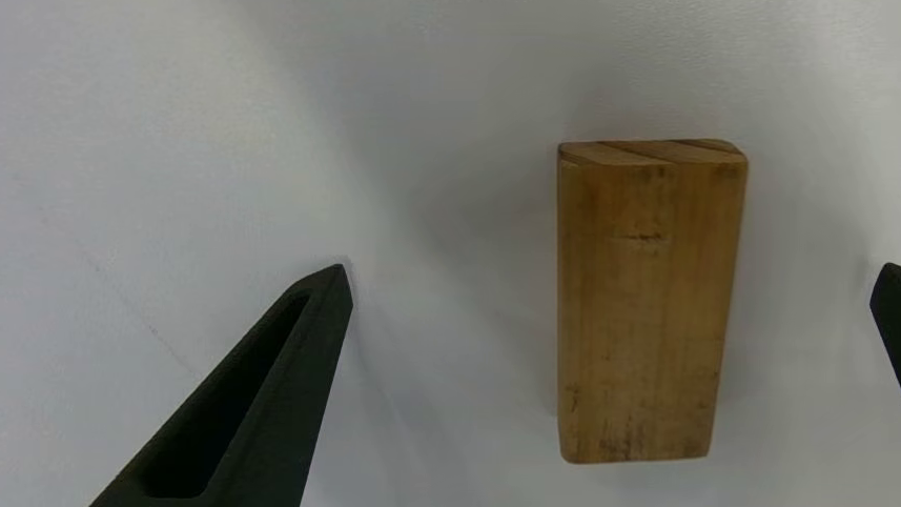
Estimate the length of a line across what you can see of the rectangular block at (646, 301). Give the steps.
True size ≈ 3.4 cm
Endpoints: (557, 301), (730, 301)
Size in pixels = 730 - 557 = 173 px
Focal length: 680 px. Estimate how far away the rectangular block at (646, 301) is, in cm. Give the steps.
Distance = focal length * true size / size in pixels = 680 * 3.4 / 173 = 13.4 cm
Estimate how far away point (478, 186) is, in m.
0.149
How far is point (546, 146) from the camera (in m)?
0.147
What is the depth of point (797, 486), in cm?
19.4
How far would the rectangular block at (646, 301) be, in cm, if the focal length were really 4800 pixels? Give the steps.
Distance = focal length * true size / size in pixels = 4800 * 3.4 / 173 = 94.3 cm
